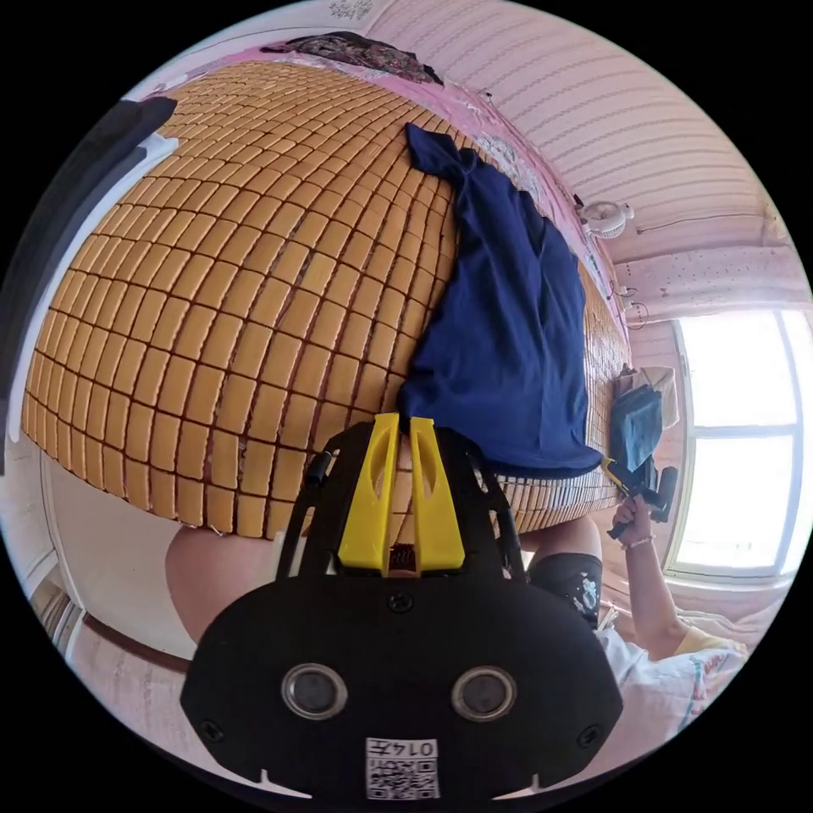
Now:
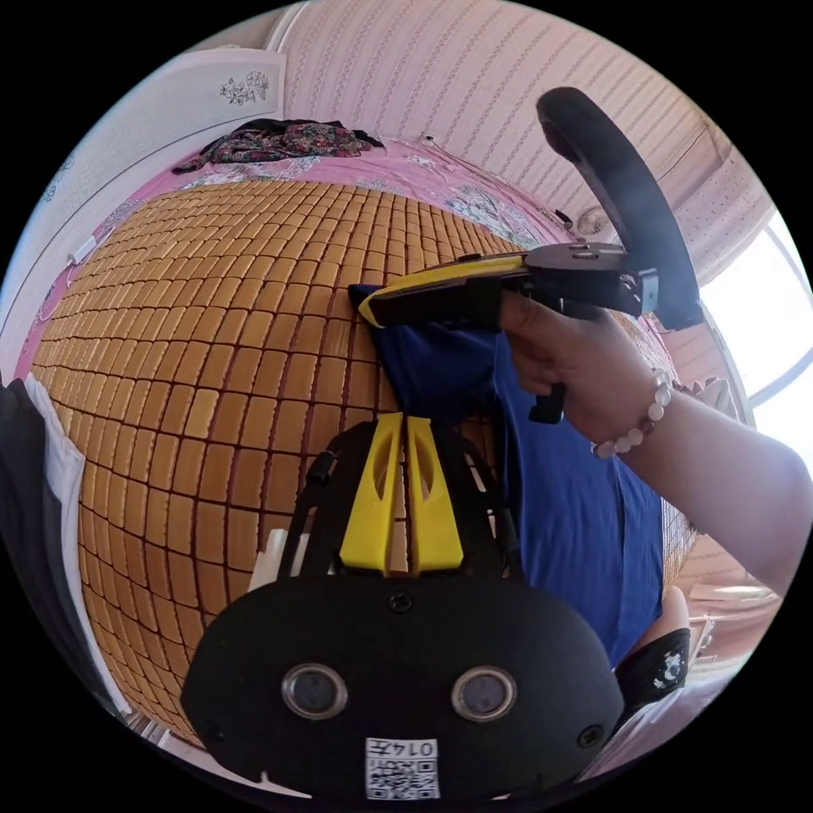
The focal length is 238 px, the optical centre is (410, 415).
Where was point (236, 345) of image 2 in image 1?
[313, 132]
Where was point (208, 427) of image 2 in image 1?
[285, 150]
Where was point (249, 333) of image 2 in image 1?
[323, 130]
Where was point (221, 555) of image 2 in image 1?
[262, 191]
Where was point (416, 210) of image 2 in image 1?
[446, 126]
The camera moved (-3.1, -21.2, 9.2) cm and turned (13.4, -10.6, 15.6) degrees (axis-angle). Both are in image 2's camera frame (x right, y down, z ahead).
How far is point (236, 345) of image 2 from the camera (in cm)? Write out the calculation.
In image 1: (313, 132)
Lens distortion: too large to triangulate
Estimated depth ≈ 15.6 cm
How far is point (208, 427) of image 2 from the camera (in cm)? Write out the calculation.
In image 1: (285, 150)
Lens distortion: too large to triangulate
Estimated depth ≈ 12.9 cm
